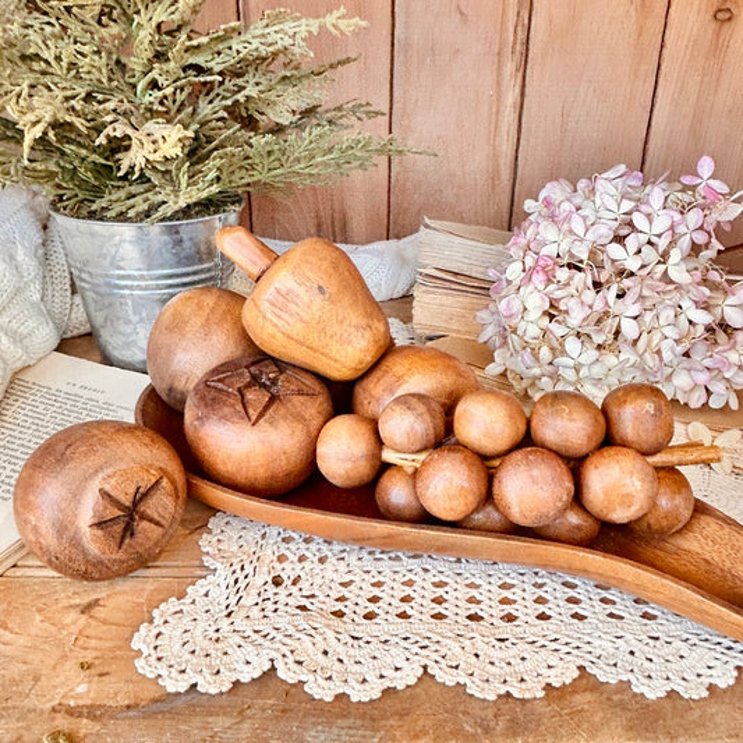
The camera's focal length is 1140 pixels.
Prompt: What's the physical length of the wooden fruit at column 308, row 305?
Options: 10.6cm | 5.3cm | 21.3cm
Response: 10.6cm

Prompt: How wide does the hand have to open to take the wooden fruit at column 308, row 305?
Options: 6.5cm | 13.9cm | 3.1cm
Response: 6.5cm

Prompt: Planning a pinch grasp on the wooden apple at column 99, row 499: how wide is it?
Options: 4.7cm | 8.4cm | 2.6cm | 15.0cm
Response: 8.4cm

Prompt: Tell me: the wooden apple at column 99, row 499 or the galvanized metal bucket at column 138, row 273, which is nearer the camera?
Options: the wooden apple | the galvanized metal bucket
Response: the wooden apple

Prompt: Estimate depth: the wooden fruit at column 308, row 305.
Options: 35.7cm | 58.9cm
Response: 58.9cm

Prompt: With the gripper opened to 6cm, will the galvanized metal bucket at column 138, row 273 fit between the fingers?
Options: No | Yes
Response: No

